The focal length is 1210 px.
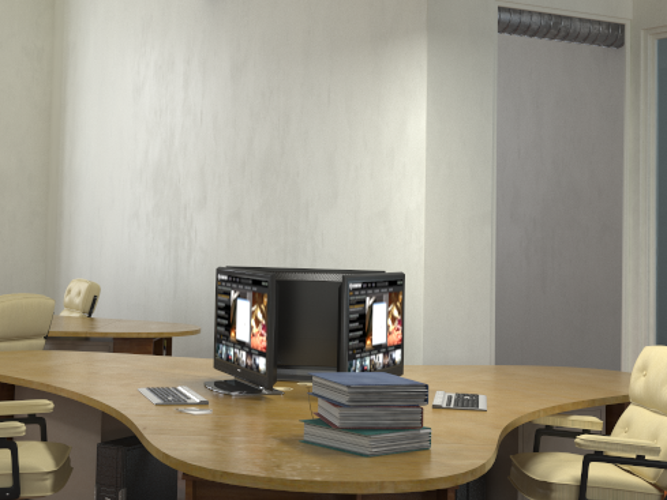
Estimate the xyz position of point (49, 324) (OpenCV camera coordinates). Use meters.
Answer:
(-1.92, 0.51, 8.10)

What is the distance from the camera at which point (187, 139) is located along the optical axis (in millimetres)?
10456

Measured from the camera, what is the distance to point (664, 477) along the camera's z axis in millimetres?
5094

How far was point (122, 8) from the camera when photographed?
11741mm

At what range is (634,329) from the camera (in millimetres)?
8595

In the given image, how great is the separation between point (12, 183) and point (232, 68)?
444 centimetres

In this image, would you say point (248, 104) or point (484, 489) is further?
point (248, 104)

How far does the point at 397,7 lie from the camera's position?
7.89 metres

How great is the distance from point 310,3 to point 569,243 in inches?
215

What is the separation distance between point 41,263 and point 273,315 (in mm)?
8664

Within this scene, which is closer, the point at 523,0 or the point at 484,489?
the point at 484,489

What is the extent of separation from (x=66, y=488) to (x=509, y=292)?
863 cm

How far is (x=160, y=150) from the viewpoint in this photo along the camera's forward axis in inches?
430

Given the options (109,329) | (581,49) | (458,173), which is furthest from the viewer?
(581,49)

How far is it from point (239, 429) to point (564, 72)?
9.58m

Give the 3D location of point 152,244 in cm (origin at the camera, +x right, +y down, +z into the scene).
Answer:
(-167, -5, 1104)

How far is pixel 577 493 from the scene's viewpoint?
5.05 meters

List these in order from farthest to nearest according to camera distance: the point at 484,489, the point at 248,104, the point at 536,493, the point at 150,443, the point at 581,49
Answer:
the point at 581,49, the point at 248,104, the point at 484,489, the point at 536,493, the point at 150,443

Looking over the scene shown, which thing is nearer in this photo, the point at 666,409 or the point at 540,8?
the point at 666,409

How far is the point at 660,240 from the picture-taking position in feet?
27.9

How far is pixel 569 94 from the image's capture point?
1322 centimetres

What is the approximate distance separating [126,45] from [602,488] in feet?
25.8

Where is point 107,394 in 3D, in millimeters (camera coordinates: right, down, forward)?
(-998, 634, 5311)
